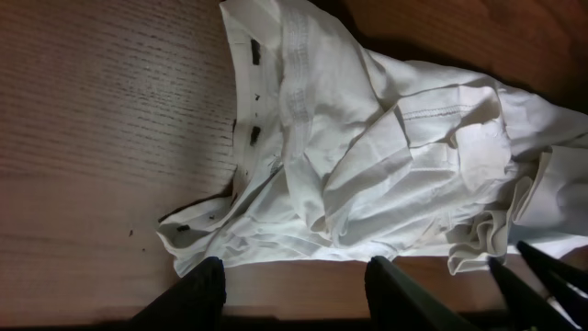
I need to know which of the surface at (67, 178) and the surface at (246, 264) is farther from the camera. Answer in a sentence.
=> Comparing the surface at (246, 264) and the surface at (67, 178), the more distant object is the surface at (246, 264).
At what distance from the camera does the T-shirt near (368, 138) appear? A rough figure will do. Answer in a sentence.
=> From the look of it, the T-shirt near (368, 138) is 7 inches from the camera.
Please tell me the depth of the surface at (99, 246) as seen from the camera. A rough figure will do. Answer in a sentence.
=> From where the picture was taken, the surface at (99, 246) is about 10 inches away.
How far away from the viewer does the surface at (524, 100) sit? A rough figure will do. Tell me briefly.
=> The scene depth at the surface at (524, 100) is 9 inches.
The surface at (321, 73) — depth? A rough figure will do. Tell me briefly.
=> The depth of the surface at (321, 73) is 6 inches.
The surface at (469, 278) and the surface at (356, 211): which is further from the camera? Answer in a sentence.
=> Between the surface at (469, 278) and the surface at (356, 211), the one lying at greater depth is the surface at (469, 278).
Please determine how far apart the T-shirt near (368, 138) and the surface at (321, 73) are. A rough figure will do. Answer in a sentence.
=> The direct distance between the T-shirt near (368, 138) and the surface at (321, 73) works out to 2 inches.
